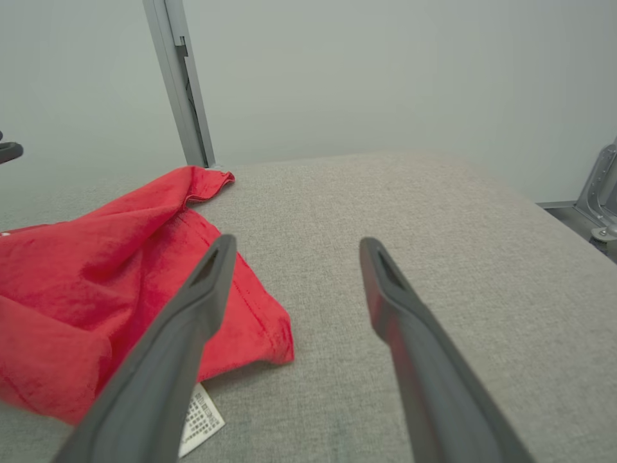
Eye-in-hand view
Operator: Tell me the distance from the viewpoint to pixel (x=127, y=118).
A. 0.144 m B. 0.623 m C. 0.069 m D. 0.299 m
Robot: B
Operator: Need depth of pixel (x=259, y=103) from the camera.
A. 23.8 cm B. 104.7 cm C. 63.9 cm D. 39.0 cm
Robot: C
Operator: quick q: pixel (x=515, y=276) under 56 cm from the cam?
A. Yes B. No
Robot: A
